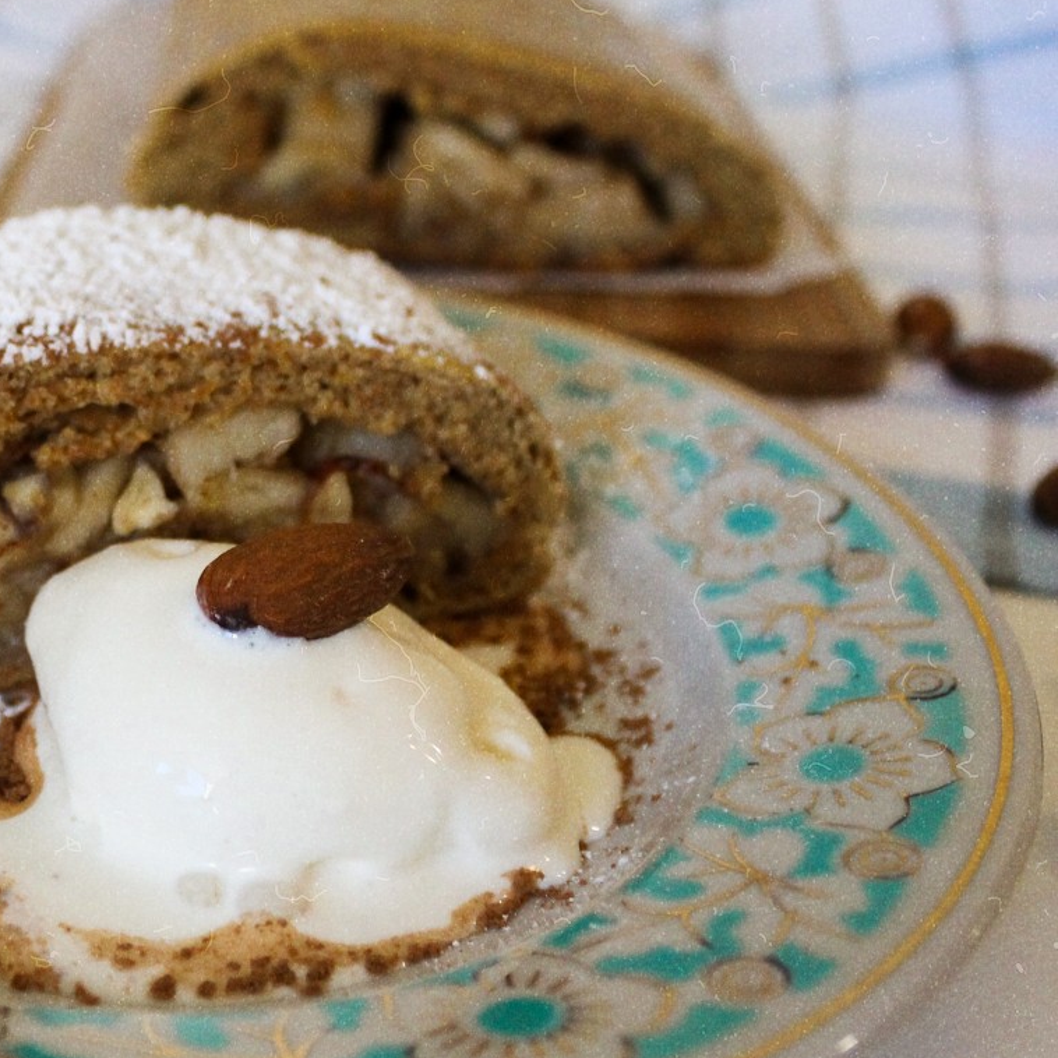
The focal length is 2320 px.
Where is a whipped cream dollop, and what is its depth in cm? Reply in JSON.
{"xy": [267, 768], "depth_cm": 24.7}
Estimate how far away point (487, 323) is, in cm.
32.9
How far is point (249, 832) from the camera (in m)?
0.25
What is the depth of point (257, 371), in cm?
27.6
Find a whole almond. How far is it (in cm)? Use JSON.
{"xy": [306, 578], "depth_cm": 25.4}
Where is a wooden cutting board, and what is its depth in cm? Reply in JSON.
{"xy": [659, 310], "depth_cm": 38.4}
